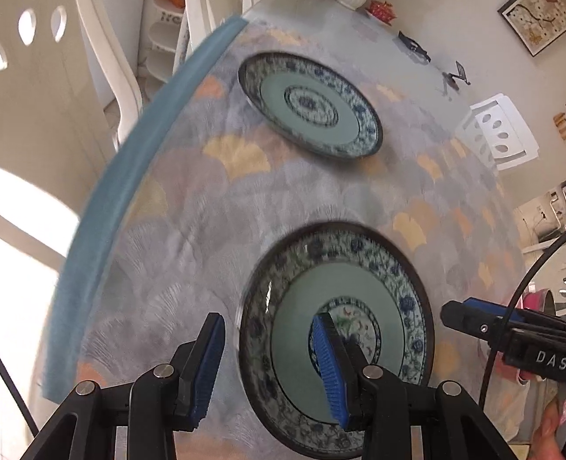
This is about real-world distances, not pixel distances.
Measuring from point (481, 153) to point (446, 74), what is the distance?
50.0 cm

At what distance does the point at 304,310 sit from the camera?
176mm

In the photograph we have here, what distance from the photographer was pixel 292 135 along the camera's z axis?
245mm

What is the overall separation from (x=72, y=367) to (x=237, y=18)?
46.7 centimetres

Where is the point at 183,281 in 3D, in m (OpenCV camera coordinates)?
(-0.063, 0.033, 0.163)

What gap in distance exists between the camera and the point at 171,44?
815 millimetres

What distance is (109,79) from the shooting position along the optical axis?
36.3cm

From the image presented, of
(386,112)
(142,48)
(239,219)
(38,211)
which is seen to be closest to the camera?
(239,219)

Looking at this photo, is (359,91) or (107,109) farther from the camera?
(107,109)

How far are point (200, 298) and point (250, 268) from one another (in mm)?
41

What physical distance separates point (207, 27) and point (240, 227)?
47.2cm

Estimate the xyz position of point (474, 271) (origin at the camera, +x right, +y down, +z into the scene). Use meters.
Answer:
(0.277, 0.053, 0.316)

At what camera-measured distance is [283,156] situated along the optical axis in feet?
0.779

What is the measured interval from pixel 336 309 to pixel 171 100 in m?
0.226

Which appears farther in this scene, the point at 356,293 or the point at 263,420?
the point at 356,293

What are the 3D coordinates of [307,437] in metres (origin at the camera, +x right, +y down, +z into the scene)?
(0.016, 0.120, 0.123)

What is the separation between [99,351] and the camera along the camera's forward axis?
122 mm

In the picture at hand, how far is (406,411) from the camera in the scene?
0.057 meters

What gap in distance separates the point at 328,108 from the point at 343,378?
29.1cm

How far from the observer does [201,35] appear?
0.419 meters

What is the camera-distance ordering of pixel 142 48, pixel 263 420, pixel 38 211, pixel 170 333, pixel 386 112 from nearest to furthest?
pixel 263 420
pixel 170 333
pixel 38 211
pixel 386 112
pixel 142 48

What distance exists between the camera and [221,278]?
17.4cm
